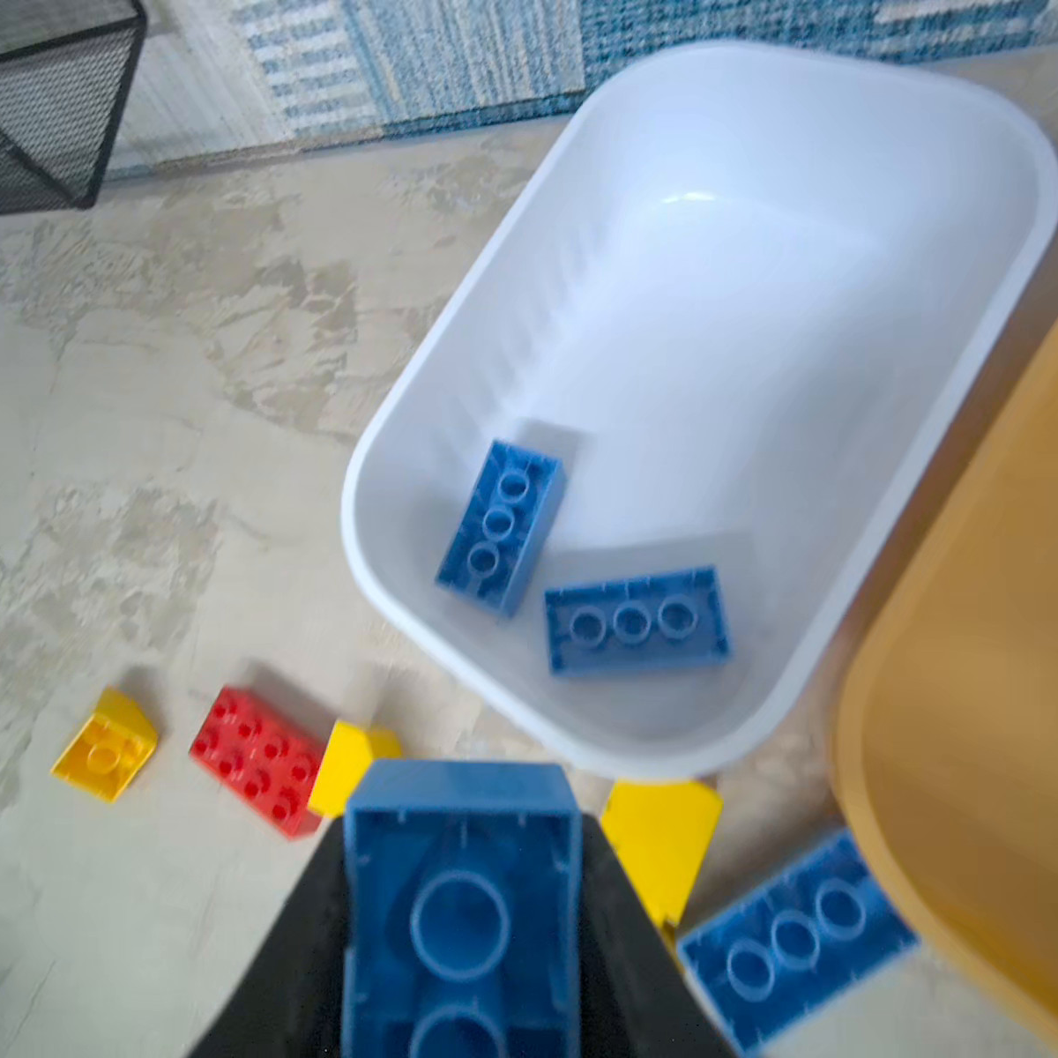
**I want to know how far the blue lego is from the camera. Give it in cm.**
Roughly 7.4 cm.

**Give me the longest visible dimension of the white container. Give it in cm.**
About 24.6 cm.

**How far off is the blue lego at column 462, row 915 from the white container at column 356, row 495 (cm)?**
It comes to 16.1 cm.

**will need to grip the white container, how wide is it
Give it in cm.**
I'd say 16.5 cm.

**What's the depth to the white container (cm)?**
Its depth is about 22.0 cm.

